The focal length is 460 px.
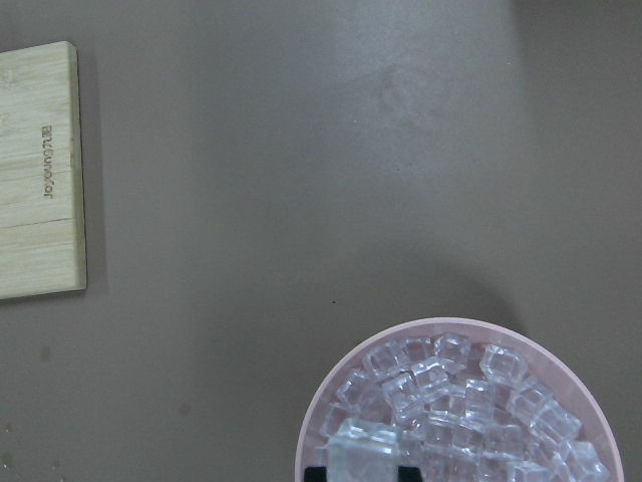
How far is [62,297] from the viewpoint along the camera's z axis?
1.424ft

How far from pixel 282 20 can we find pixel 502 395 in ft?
1.24

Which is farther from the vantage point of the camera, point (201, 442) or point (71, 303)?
point (71, 303)

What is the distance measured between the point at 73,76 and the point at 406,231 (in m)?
0.35

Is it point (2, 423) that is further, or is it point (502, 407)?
point (2, 423)

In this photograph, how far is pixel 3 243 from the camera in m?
0.43

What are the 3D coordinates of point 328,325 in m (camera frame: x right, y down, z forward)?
(0.005, 0.075, 0.402)

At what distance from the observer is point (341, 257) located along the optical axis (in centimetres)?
40.8

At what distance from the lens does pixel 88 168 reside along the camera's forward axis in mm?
447

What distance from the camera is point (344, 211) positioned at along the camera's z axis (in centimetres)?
41.3

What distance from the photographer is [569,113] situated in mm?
399

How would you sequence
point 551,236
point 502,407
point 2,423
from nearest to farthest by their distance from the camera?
point 502,407, point 551,236, point 2,423

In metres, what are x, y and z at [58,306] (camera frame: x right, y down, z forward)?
(-0.247, 0.063, 0.433)

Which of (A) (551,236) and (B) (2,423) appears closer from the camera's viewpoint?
(A) (551,236)

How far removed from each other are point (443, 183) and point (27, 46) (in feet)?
1.44

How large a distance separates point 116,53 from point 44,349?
11.55 inches

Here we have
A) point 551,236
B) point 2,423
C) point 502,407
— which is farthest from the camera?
point 2,423

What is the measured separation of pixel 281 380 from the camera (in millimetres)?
401

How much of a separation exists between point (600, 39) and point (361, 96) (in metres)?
0.21

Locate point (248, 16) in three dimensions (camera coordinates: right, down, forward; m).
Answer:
(-0.071, -0.215, 0.447)

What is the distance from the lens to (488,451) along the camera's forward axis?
13.05 inches

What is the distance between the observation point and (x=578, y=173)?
1.288 ft

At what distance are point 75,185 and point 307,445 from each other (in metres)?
0.32
